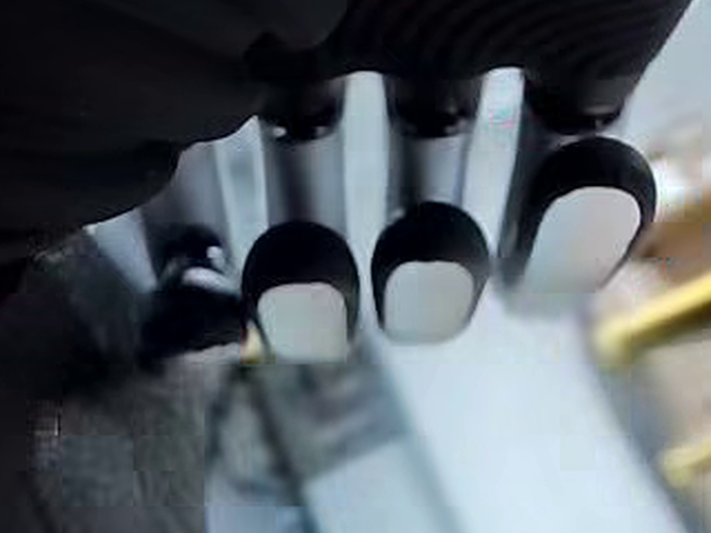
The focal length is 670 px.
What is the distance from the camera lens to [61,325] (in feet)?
0.279

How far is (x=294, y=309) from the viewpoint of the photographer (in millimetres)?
106

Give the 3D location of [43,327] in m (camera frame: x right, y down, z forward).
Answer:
(-0.038, 0.008, 0.081)

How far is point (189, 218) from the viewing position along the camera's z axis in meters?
0.119

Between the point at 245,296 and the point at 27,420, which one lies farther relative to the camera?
the point at 245,296

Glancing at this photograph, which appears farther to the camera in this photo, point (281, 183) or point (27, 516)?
point (281, 183)

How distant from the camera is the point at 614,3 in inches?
3.16

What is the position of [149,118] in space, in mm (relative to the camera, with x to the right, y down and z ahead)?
(-19, -13, 64)

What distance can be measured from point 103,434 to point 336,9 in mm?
55

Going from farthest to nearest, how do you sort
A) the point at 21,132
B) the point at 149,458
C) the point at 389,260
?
the point at 389,260, the point at 149,458, the point at 21,132

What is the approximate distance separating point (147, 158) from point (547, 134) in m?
0.061

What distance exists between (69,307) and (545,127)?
0.240ft

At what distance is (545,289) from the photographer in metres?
0.119

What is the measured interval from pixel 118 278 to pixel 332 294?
1.39 inches

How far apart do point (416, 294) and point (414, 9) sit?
50 millimetres

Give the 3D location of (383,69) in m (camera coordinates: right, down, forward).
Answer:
(0.003, -0.026, 0.094)

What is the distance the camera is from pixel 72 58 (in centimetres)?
5.4

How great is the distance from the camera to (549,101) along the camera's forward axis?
0.335 ft

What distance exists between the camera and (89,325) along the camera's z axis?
0.302 ft

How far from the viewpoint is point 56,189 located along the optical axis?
0.214ft

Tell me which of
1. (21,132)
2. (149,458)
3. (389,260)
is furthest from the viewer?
(389,260)

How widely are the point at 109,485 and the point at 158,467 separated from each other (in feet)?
0.037

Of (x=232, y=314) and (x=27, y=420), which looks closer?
(x=27, y=420)
